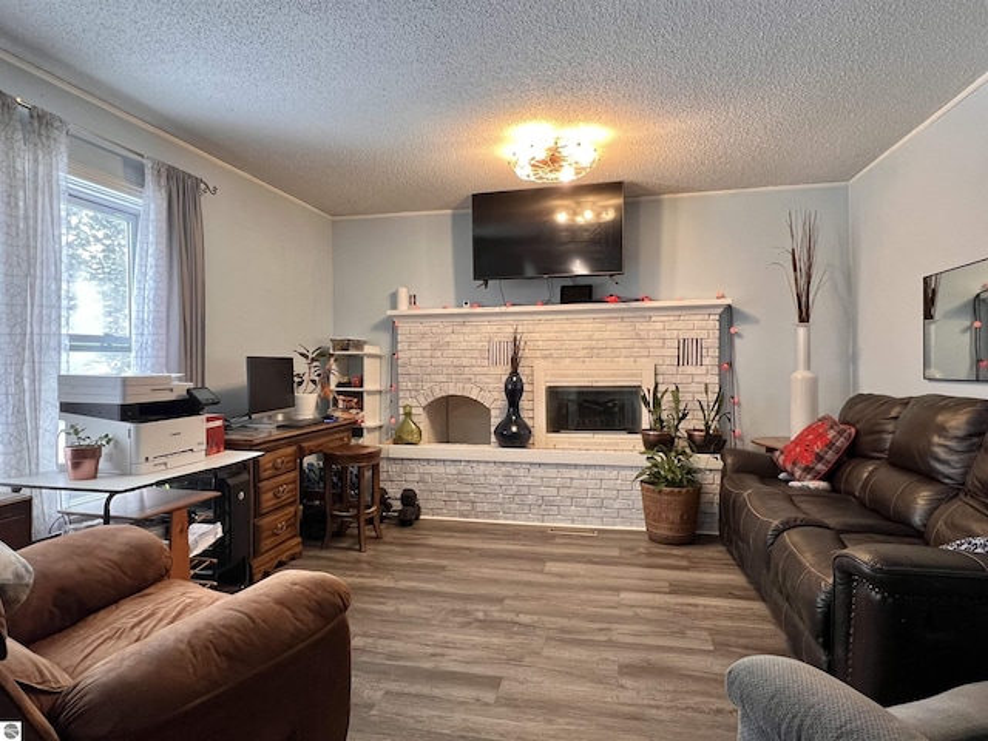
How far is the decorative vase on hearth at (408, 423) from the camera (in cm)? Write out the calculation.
Opposite edges: (407, 404), (408, 445)
True size: about 33.2 cm
Apparent size = sqrt((408 - 407)^2 + (445 - 404)^2) = 41 px
Focal length: about 540 px
Depth = focal length * true size / apparent size = 540 * 33.2 / 41 = 437.3 cm
